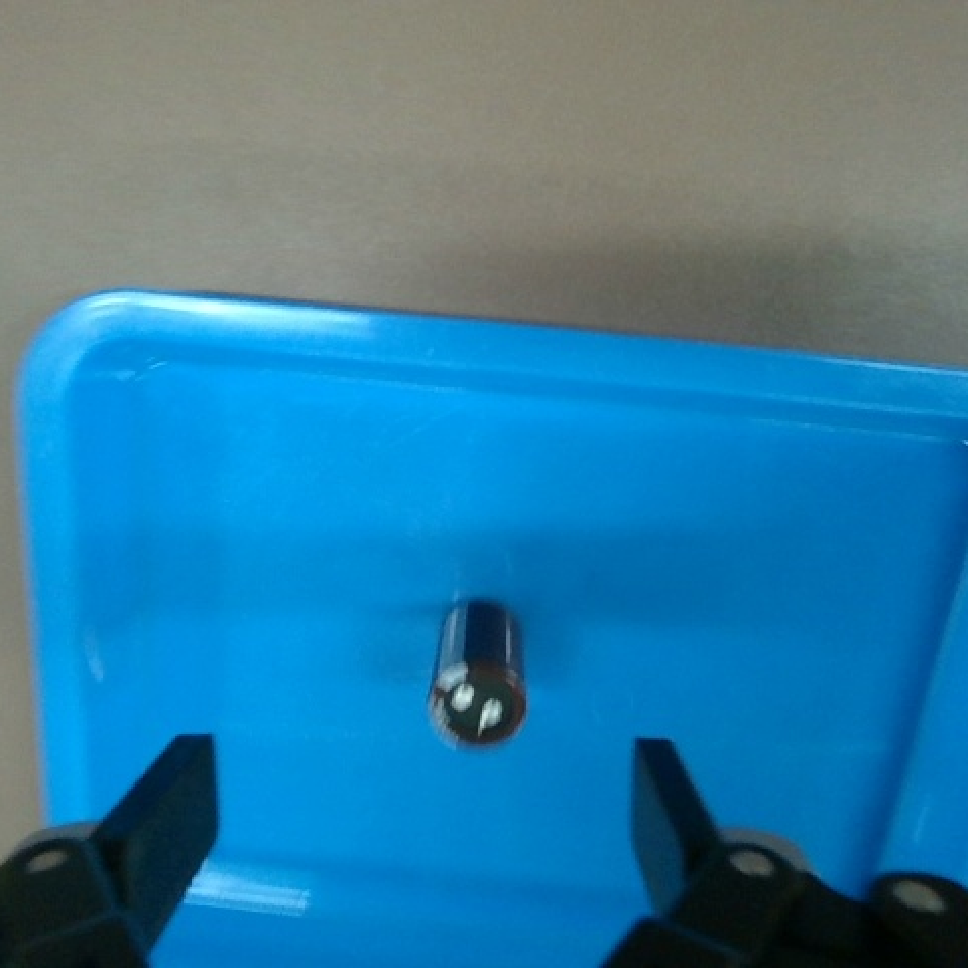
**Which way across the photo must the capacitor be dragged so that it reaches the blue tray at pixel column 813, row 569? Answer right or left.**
Right.

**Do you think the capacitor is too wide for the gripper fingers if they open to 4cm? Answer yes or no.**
No.

